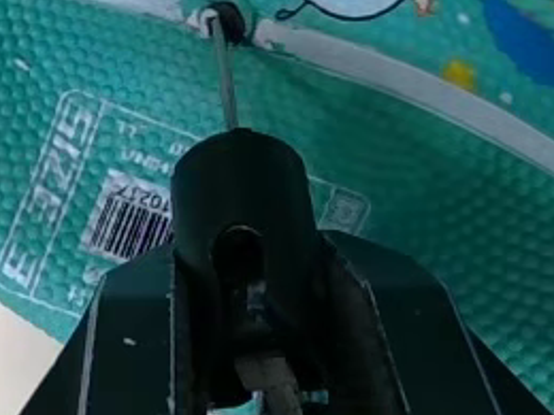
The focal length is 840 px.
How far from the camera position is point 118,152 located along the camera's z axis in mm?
124

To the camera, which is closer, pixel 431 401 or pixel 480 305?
pixel 431 401

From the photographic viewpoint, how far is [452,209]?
0.114 meters

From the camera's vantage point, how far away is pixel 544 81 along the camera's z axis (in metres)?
0.098

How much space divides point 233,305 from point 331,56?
42 mm

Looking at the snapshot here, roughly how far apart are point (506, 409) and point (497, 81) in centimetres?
4.6

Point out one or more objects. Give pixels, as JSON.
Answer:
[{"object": "thin needle", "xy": [224, 77]}]

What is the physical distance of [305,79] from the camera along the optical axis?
0.387 feet

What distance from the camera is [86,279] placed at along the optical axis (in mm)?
127

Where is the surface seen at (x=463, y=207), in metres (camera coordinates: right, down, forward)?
(0.024, 0.000, 0.113)

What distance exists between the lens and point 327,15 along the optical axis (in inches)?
4.40

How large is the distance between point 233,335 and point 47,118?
0.054m

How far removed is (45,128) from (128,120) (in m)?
0.013

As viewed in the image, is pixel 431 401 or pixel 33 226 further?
pixel 33 226

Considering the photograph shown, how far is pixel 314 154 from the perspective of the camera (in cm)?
12.0

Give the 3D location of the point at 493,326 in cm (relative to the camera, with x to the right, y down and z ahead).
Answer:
(2.7, 1.5, 11.2)

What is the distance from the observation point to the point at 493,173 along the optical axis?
4.35 inches
